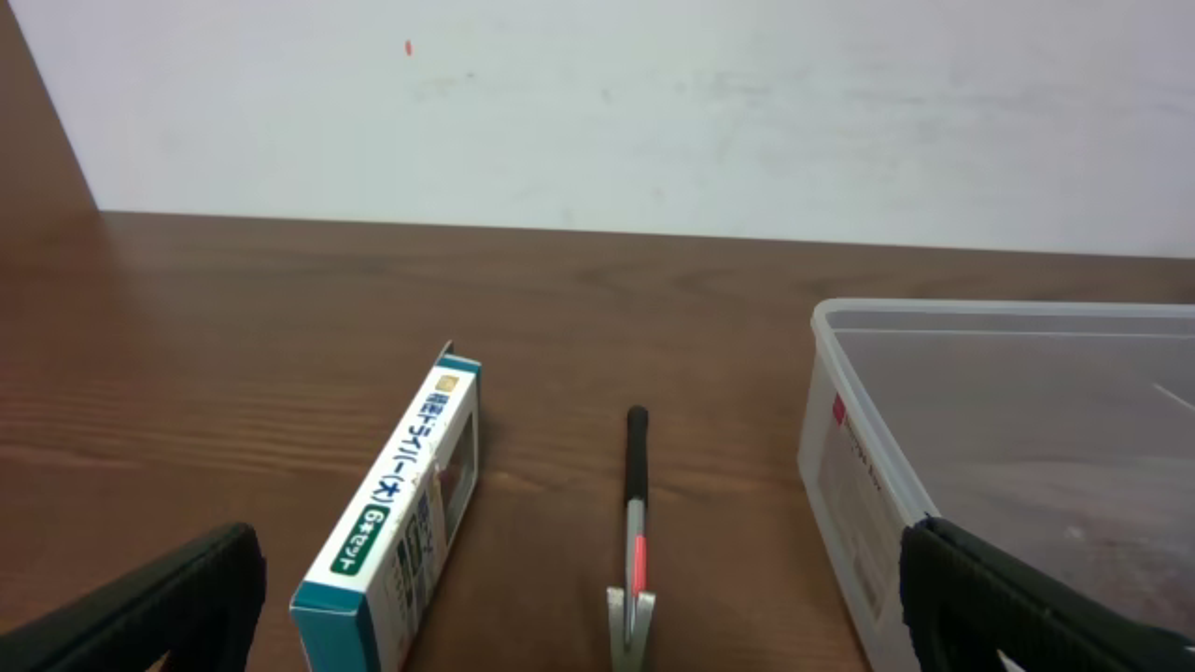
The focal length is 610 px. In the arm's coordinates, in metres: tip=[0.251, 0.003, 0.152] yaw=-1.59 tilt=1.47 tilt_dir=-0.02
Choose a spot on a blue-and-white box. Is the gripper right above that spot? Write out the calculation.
Blue-and-white box: at (376, 568)
Going straight down, the gripper lands: below the picture
Offset right in the picture ≈ -0.069 m
Offset up in the picture ≈ 0.063 m
Picture right, in the arm's axes = (cos(yaw), sin(yaw)) = (cos(-1.59), sin(-1.59)) = (-0.019, -1.000)
Picture up, in the arm's axes = (-sin(yaw), cos(yaw)) = (1.000, -0.019)
Move = offset right × picture right + offset up × picture up = -0.069 × (-0.019, -1.000) + 0.063 × (1.000, -0.019) = (0.064, 0.068) m
New position = tip + move = (0.251, 0.003) + (0.064, 0.068) = (0.315, 0.071) m
Length of the move = √(0.064² + 0.068²) = 0.093 m
Lined up (within 0.02 m)? 0.093 ≥ 0.02, so no
